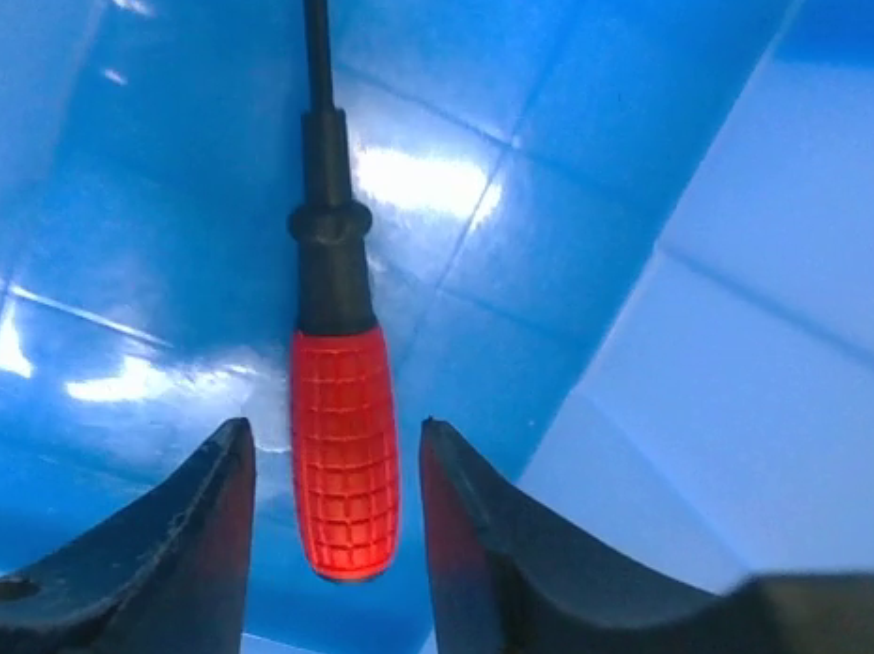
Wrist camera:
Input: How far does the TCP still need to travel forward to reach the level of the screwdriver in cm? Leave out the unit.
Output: 1.1
